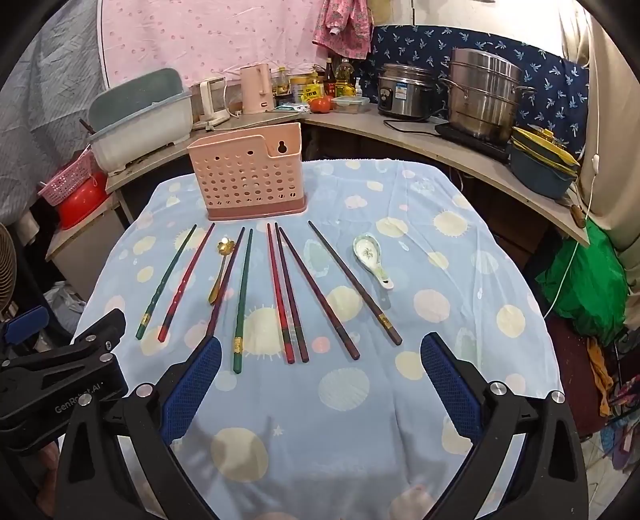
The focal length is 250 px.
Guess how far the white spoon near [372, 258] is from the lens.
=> 334 millimetres
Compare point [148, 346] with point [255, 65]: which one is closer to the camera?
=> point [148, 346]
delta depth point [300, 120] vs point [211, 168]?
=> 549 millimetres
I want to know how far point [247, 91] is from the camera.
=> 870 millimetres
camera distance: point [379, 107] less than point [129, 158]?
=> nope
